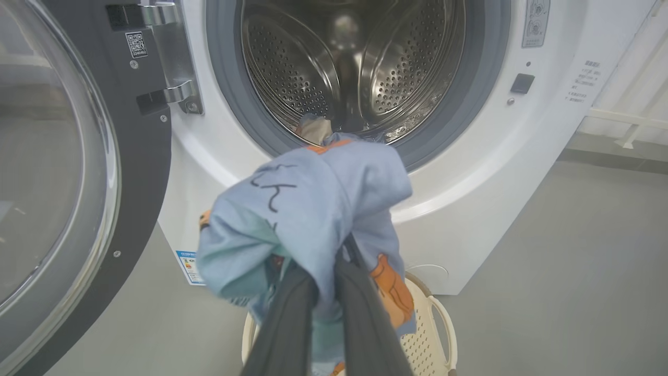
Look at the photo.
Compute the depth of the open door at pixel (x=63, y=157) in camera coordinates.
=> 17.4 centimetres
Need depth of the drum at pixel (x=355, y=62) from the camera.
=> 57.3 centimetres
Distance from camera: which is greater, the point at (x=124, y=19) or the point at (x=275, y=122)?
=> the point at (x=275, y=122)
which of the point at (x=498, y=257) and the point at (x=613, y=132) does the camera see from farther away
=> the point at (x=613, y=132)
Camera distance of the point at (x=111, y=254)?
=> 23.7 centimetres
